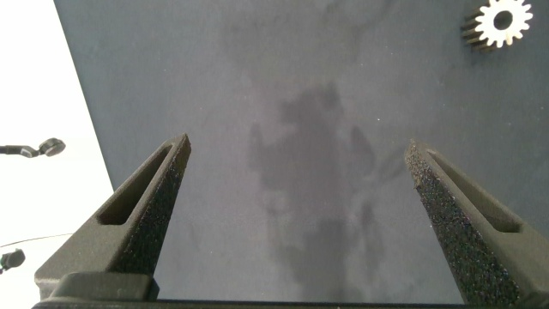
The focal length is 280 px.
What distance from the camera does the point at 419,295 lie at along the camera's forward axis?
1.070 feet

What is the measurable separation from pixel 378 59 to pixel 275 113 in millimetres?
117

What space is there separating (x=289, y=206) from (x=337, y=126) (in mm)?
106

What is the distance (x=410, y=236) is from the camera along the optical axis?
0.312m

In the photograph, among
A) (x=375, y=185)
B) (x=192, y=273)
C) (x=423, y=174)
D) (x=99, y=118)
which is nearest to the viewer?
(x=423, y=174)

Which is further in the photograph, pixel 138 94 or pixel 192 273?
pixel 192 273

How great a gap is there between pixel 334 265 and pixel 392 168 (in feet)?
0.442

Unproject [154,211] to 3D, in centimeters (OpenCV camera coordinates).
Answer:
(-3.8, 1.8, 8.8)

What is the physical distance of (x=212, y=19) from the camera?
0.940 ft

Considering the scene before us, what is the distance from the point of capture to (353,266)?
329 mm

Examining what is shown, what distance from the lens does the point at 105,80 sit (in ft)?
1.031

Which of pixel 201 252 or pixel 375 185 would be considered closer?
pixel 375 185

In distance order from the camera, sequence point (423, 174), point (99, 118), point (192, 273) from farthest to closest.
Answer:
1. point (192, 273)
2. point (99, 118)
3. point (423, 174)

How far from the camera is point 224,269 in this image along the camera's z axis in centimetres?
35.2

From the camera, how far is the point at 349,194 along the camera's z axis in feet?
1.019

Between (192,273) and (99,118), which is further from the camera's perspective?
(192,273)

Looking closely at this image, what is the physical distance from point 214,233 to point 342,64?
244 millimetres

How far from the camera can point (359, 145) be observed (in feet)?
0.975

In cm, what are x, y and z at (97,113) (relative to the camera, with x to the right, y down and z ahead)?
(-20.8, -4.8, 32.5)

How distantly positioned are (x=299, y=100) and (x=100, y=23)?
23.3cm

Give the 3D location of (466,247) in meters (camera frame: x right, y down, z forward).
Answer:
(0.058, 0.028, 0.083)

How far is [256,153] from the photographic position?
314mm

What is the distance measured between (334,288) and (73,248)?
0.329 metres
